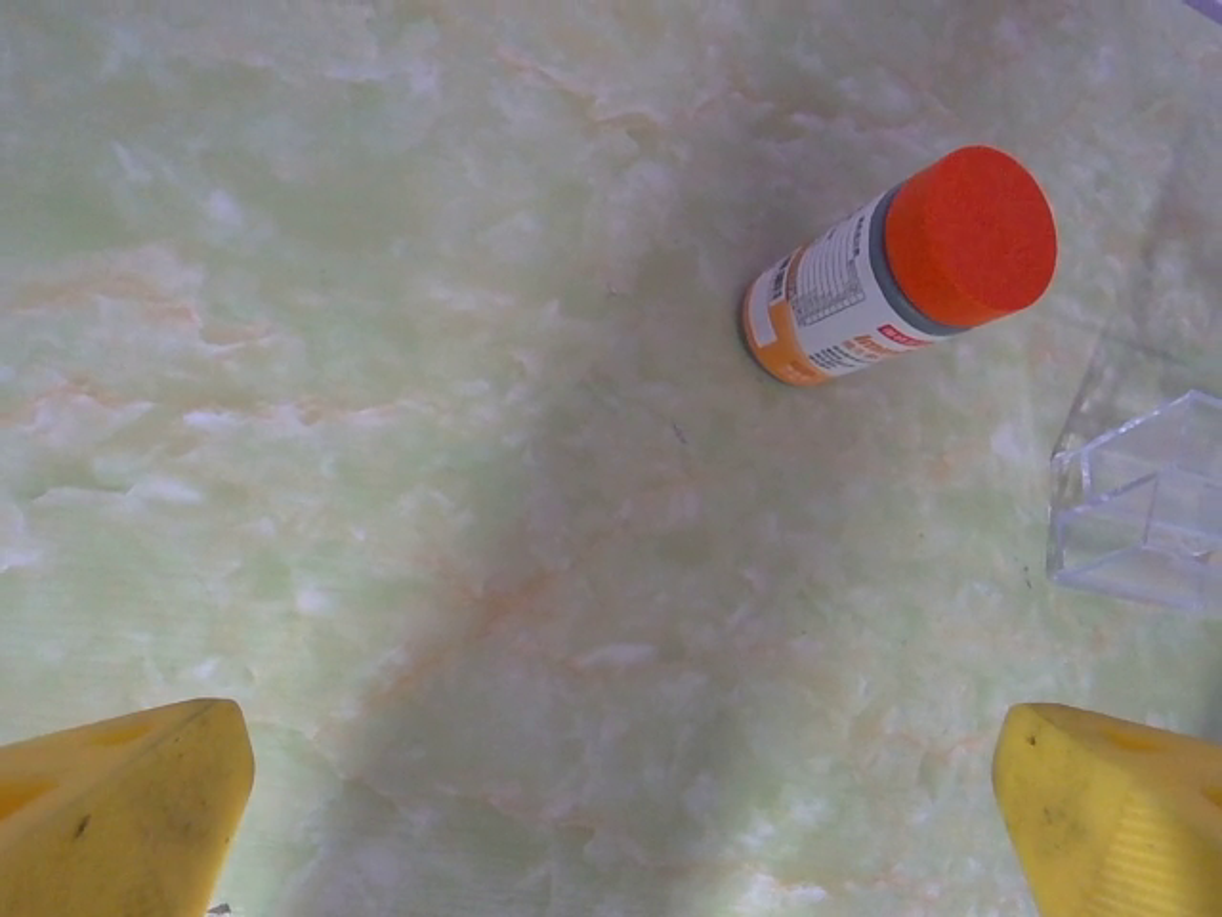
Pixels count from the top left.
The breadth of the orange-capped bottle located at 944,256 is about 48 mm.
